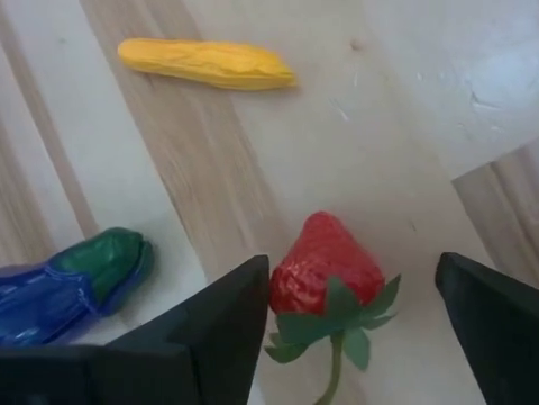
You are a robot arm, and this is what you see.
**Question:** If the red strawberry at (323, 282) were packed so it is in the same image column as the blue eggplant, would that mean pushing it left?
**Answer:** yes

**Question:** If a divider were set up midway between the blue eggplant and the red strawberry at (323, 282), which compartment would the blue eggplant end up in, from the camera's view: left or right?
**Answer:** left

